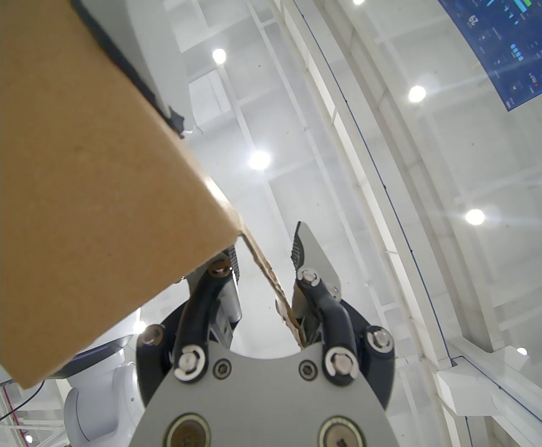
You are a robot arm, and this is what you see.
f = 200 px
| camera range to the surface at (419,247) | 412 cm |
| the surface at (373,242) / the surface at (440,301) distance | 183 cm |
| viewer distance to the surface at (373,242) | 463 cm |
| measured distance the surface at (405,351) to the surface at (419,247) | 253 cm |
